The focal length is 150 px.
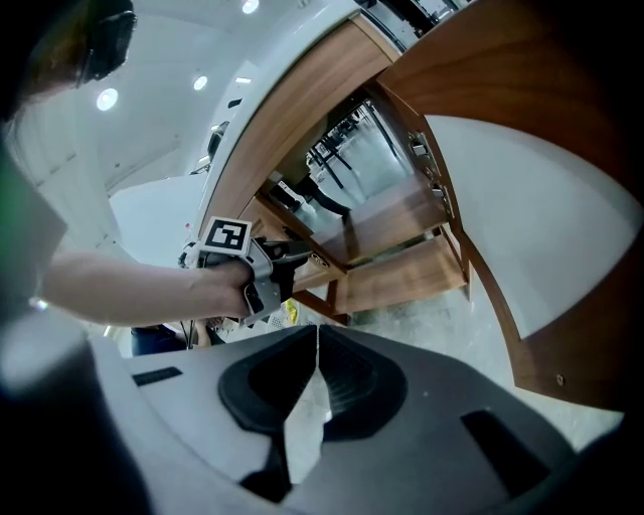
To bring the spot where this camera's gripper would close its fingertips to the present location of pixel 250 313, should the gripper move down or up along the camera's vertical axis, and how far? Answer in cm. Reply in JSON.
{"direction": "down", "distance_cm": 2.9}

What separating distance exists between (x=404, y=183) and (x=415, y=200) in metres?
0.103

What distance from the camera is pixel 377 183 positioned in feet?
2.838

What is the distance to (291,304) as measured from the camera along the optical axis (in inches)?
30.97

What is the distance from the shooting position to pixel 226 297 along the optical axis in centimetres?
17.5

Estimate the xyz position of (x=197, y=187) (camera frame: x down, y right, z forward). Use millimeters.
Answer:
(-1907, -3497, 3406)

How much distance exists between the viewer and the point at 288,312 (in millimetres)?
783

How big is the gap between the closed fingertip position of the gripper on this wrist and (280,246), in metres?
0.169

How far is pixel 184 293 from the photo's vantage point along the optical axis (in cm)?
14.5

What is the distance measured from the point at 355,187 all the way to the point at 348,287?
2.399ft

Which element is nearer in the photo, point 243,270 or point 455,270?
point 243,270

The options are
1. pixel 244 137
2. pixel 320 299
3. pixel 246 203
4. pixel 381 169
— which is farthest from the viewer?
pixel 381 169

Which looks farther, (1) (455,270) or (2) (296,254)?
(1) (455,270)

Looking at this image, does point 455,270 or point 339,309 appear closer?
point 455,270

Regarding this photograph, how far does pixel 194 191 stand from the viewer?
10.869 feet

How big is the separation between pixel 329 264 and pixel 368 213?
0.207 m

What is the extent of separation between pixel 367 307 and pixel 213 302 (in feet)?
1.838

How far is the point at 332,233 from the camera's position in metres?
0.532

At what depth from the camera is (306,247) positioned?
0.285 m

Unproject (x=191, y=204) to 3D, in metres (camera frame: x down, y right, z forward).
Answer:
(-1.299, -3.353, 3.135)

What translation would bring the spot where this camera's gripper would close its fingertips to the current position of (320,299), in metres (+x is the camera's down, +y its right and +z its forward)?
(0.151, 0.004, 0.575)

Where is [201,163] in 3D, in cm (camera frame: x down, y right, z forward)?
(-319.5, -417.0, 402.5)

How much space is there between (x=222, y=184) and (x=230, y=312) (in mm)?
229

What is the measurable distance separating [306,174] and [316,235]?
0.875ft

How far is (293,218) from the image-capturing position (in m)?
0.306

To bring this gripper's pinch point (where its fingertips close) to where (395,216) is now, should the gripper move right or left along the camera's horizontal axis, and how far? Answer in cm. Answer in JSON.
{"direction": "right", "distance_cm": 19.2}

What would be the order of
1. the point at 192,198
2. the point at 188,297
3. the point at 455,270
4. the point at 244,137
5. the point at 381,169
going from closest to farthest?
the point at 188,297, the point at 244,137, the point at 455,270, the point at 381,169, the point at 192,198
